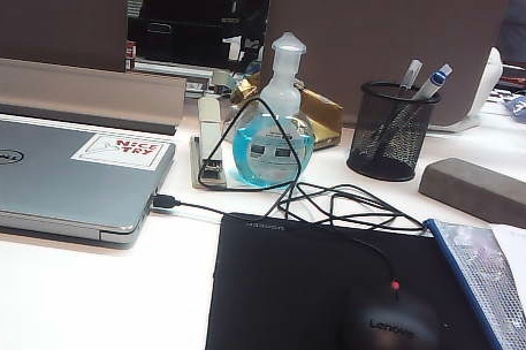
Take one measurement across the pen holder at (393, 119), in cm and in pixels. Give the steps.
True span ≈ 8.0 cm
Edges: (357, 125), (423, 139)
Span in the image = √((423 − 357)² + (139 − 125)²) = 67 px
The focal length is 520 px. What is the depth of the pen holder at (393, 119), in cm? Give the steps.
Distance from the camera = focal length × true span ÷ span in the image = 520 × 8.0 ÷ 67 = 62.1 cm
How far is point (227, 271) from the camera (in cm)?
42.4
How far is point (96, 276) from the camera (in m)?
0.405
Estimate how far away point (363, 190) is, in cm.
61.0
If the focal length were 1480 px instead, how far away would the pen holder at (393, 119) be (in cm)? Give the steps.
Distance from the camera = focal length × true span ÷ span in the image = 1480 × 8.0 ÷ 67 = 176.7 cm
